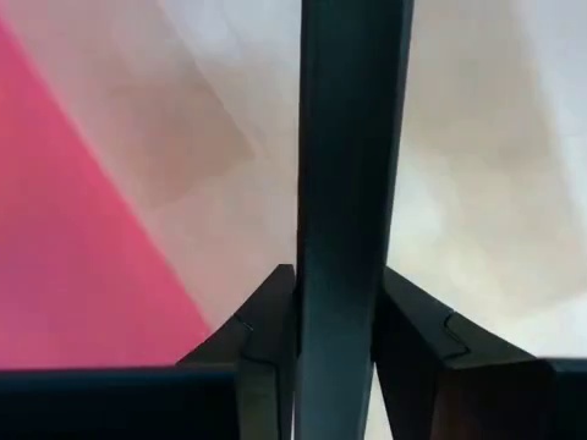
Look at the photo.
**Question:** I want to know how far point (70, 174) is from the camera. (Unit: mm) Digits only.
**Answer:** 142

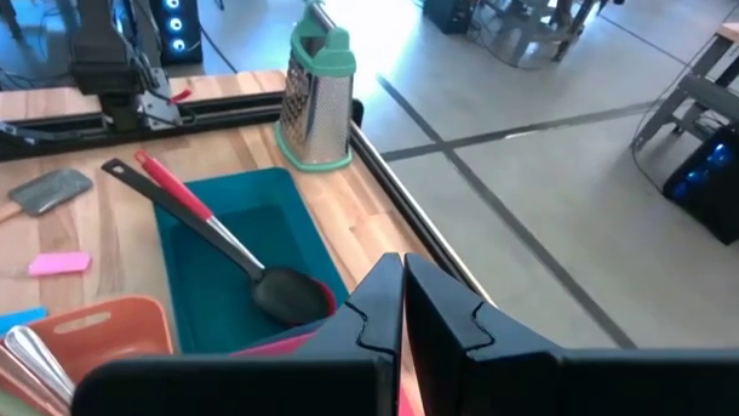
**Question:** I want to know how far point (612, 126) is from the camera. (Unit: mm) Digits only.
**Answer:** 2896

